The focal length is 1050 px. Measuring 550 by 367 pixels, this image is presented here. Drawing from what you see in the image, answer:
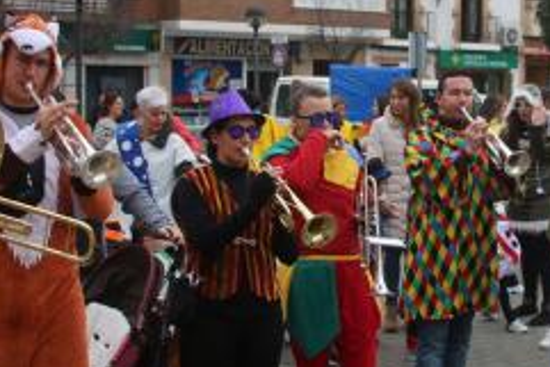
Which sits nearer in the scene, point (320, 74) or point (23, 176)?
point (23, 176)

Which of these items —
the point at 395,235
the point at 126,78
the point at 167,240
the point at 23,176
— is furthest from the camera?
the point at 126,78

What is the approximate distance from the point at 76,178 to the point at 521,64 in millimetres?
35104

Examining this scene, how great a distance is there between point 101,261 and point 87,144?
1.46 m

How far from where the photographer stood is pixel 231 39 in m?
29.6

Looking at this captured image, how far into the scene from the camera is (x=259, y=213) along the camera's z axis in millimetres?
4249

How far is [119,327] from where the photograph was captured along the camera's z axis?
4.94 m

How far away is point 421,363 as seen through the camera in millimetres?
5591

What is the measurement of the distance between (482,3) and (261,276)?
33.0 m

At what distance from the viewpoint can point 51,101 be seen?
3839 millimetres

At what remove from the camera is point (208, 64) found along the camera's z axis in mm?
29658

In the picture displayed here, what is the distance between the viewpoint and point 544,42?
36.2 meters

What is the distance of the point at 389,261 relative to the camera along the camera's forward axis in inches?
326

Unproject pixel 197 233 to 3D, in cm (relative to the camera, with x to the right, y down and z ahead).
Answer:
(-30, 20, 425)

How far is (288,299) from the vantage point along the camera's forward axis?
16.4ft

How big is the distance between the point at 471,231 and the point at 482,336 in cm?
266

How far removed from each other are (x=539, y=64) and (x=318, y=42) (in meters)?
12.3

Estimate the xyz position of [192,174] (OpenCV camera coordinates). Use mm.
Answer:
(-332, -40, 4380)

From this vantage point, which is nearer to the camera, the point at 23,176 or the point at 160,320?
the point at 23,176

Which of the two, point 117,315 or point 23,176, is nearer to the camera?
point 23,176

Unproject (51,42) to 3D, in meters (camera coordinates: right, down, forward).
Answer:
(-0.82, -0.52, 3.96)

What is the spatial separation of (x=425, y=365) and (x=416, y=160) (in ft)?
3.57

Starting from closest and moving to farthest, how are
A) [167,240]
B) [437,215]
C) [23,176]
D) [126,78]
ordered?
[23,176] → [167,240] → [437,215] → [126,78]
